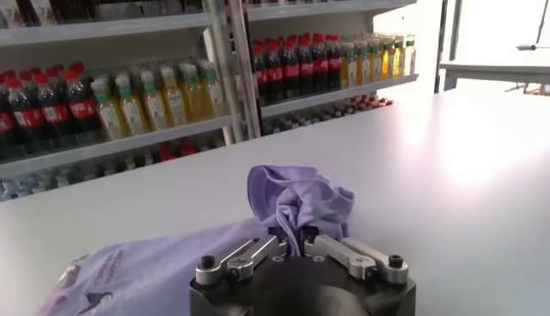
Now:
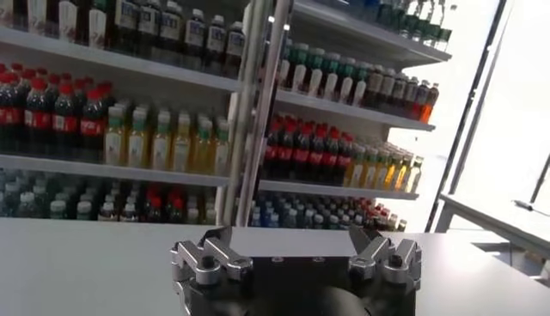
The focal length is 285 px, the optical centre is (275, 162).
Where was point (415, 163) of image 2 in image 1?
[407, 43]
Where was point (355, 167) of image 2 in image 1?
[348, 65]
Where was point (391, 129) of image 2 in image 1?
[374, 17]
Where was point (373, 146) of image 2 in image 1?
[361, 39]
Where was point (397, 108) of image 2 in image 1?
out of view
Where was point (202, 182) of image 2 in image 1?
[207, 128]
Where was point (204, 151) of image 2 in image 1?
[198, 97]
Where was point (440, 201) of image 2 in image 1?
[441, 71]
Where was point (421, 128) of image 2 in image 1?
[405, 3]
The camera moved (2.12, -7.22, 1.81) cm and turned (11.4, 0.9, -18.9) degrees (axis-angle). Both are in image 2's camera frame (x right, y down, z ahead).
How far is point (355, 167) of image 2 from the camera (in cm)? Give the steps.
Same point in image 1: (348, 65)
Lens distortion: small
Corrected for the turn = (348, 65) rotated by (-11.4, -0.9, 18.9) degrees = (358, 151)
Shift in y = 151 - 167 = -16 px
Pixels from centre = 151 - 162 = -11 px
Depth = (focal length × move down - pixels from centre × move ahead) / shift = (285 × (-7.22) - (-11) × 1.81) / (-16) = (-2057.7 - (-19.91)) / (-16) = -2037.79 / (-16) = 127.4 cm
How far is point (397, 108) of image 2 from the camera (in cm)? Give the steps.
Same point in image 1: out of view, so can't triangulate
Depth ≈ 132.4 cm
